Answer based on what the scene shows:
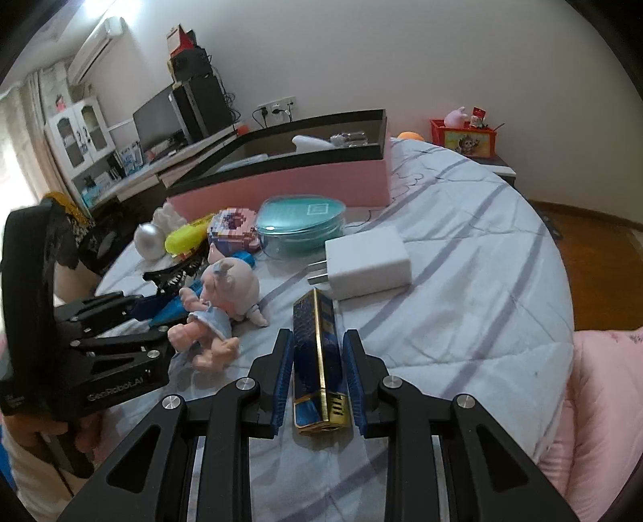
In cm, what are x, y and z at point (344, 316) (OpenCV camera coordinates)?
(1.6, 2.3, 14.0)

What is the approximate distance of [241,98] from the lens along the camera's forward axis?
1175 millimetres

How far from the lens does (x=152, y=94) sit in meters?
1.159

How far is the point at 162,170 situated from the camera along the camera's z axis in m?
1.043

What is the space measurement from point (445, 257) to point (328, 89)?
135.3 centimetres

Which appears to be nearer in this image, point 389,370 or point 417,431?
point 417,431

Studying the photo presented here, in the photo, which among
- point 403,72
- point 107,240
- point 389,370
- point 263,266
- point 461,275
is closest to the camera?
point 389,370

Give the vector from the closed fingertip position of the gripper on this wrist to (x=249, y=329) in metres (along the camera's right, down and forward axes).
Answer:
(-0.043, -0.003, 0.020)

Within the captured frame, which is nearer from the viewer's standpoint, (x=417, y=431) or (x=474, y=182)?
(x=417, y=431)

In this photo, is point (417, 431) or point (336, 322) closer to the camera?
point (417, 431)

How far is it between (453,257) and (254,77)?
1.525 metres

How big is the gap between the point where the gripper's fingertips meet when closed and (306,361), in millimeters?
24

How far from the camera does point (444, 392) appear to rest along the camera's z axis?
3.61 inches

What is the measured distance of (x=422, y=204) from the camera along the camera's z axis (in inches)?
7.87

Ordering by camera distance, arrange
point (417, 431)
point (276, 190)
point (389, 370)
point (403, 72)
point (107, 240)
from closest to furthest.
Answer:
point (417, 431) < point (389, 370) < point (276, 190) < point (403, 72) < point (107, 240)

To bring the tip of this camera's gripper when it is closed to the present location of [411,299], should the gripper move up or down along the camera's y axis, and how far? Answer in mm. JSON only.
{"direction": "up", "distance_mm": 22}

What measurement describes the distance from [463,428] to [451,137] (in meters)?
1.271

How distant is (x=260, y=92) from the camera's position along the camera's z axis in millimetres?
1133

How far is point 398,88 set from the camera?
0.976 meters

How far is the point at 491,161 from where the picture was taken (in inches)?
35.31

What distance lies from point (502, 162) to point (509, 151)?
0.306m

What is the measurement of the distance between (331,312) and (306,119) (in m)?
0.382

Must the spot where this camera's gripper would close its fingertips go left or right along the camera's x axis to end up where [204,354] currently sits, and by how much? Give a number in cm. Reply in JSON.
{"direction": "left", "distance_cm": 6.2}

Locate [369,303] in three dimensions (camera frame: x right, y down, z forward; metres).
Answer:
(0.031, 0.016, 0.141)

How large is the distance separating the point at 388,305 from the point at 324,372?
5.9 centimetres

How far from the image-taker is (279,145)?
413 millimetres

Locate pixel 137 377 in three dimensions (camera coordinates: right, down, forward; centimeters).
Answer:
(-8.6, 4.9, 8.9)
